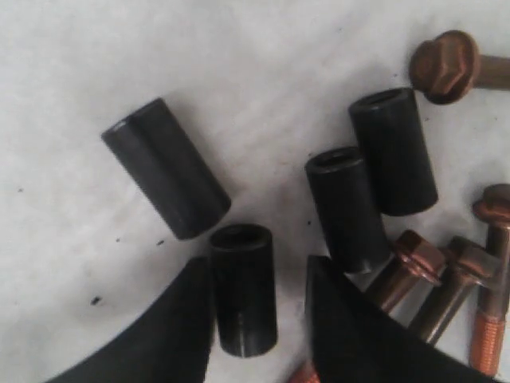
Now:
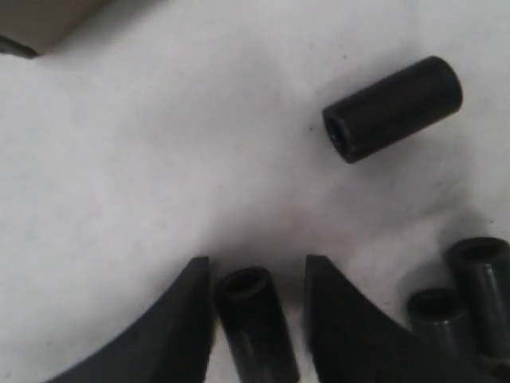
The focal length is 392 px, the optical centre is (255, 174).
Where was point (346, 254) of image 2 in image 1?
[238, 101]
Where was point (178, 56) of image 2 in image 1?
out of view
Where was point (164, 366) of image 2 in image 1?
on the gripper
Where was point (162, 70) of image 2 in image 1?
out of view
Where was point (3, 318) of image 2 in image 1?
out of view
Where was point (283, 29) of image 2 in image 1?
out of view
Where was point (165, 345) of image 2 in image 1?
on the gripper
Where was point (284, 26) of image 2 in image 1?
out of view
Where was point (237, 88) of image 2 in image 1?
out of view
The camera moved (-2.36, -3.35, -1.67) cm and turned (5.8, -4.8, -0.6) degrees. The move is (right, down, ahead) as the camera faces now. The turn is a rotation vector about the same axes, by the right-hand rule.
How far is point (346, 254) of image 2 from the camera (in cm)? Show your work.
Match in image 1: (238, 101)
Lens distortion: small
Without the rotation = (238, 101) rotated by (-5.8, 4.8, 0.6) degrees = (271, 141)
Parallax in y = 141 − 254 = -113 px
Pixels from centre = 141 − 174 = -33 px
Depth = (focal length × move down − pixels from centre × move ahead) / parallax = (392 × (-3.35) − (-33) × (-1.67)) / (-113) = (-1313.2 − 55.11) / (-113) = -1368.31 / (-113) = 12.1 cm
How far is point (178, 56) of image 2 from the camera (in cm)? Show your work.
Match in image 1: out of view, so can't triangulate
Depth by eye ≈ 10.9 cm
